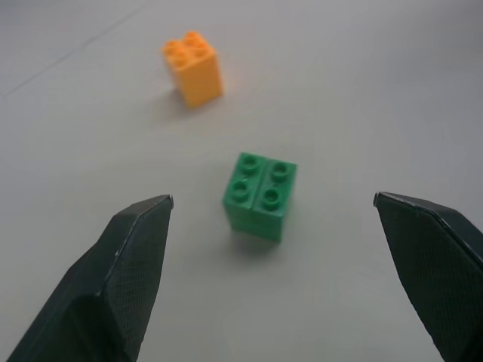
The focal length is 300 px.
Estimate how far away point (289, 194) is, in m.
0.145
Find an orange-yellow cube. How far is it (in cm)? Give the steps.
Pixel: (192, 59)
Opposite edges: (173, 78), (217, 59)
Apparent size = sqrt((217 - 173)^2 + (78 - 59)^2) = 48 px
Physical size: about 3.3 cm
Depth = focal length * physical size / apparent size = 300 * 3.3 / 48 = 20.6 cm
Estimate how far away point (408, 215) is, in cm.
8.1
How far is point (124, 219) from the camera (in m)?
0.073
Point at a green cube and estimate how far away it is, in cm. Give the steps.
Pixel: (257, 194)
Opposite edges: (227, 189), (288, 203)
Apparent size = sqrt((288 - 227)^2 + (203 - 189)^2) = 63 px
Physical size: about 3.1 cm
Depth = focal length * physical size / apparent size = 300 * 3.1 / 63 = 14.8 cm
